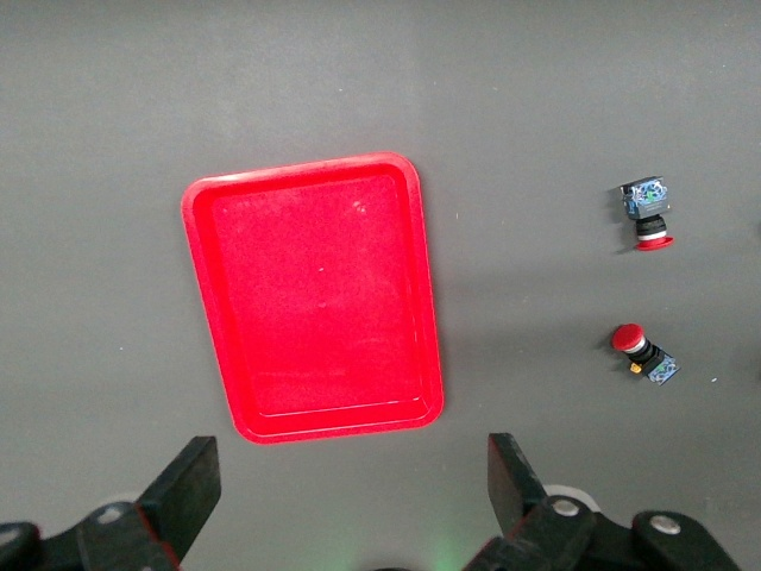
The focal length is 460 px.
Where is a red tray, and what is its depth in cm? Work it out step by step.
Position in the image: (310, 255)
Edges: (296, 165), (331, 436)
Size in pixels = sqrt((331 - 296)^2 + (436 - 165)^2) = 273 px
Actual size ≈ 33.3 cm
Depth = focal length * actual size / size in pixels = 460 * 33.3 / 273 = 56.1 cm
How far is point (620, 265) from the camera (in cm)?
54.8
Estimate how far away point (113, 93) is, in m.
0.50
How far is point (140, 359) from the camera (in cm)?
58.6
